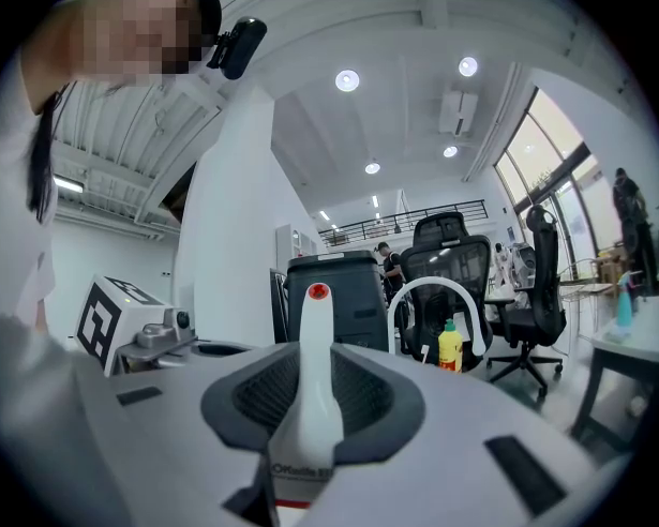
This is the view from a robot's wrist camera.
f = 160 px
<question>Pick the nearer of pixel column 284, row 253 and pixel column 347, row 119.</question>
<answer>Pixel column 284, row 253</answer>
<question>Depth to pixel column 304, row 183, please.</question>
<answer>About 5.62 metres</answer>
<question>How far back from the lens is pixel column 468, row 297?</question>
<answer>About 0.27 metres</answer>
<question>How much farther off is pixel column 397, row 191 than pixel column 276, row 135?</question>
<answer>About 2.13 metres</answer>
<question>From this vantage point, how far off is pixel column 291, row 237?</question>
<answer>About 2.25 metres</answer>
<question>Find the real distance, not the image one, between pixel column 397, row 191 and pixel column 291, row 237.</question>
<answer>About 5.44 metres</answer>
